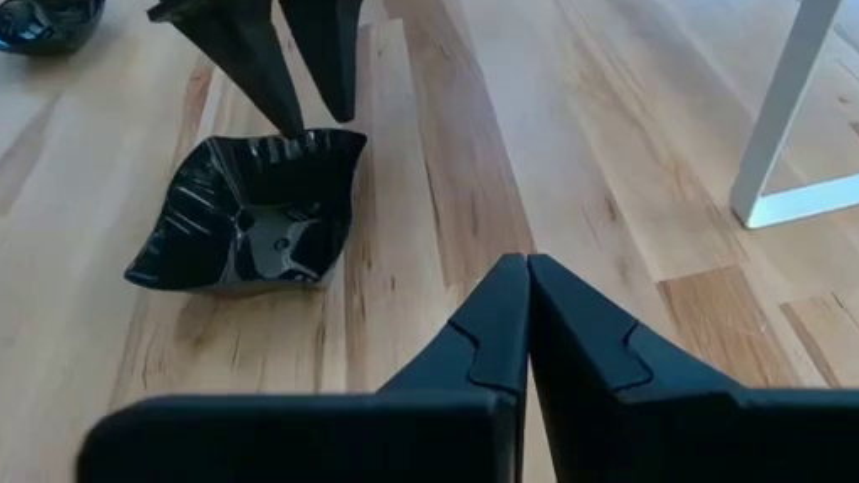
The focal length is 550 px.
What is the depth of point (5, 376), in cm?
22.9
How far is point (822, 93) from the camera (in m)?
0.31
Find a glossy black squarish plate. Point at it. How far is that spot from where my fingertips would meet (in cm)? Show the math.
Where the fingertips would meet: pixel (534, 273), depth: about 10.9 cm
Glossy black squarish plate: pixel (251, 231), depth: about 27.0 cm
Ahead = object depth - fingertip depth = 27.0 - 10.9 = 16.1 cm
Right of the fingertips: about -12.4 cm
Down from the fingertips: about 0.7 cm
Total distance = sqrt(ahead^2 + right^2 + down^2) = sqrt(16.1^2 + (-12.4)^2 + 0.7^2) = 20.3 cm
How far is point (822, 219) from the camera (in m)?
0.25
